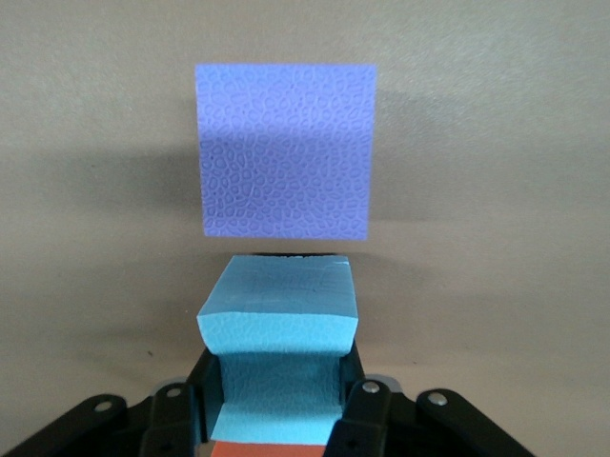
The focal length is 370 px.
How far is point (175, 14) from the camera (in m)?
0.17
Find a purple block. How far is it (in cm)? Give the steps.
Position in the image: (287, 129)
Opposite edges: (284, 237), (285, 64)
Span in the image = sqrt((285 - 284)**2 + (237 - 64)**2) = 173 px
True span ~ 5.6 cm
Depth = focal length * true span / span in the image = 370 * 5.6 / 173 = 12.0 cm
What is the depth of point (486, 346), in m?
0.20
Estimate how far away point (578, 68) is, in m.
0.16
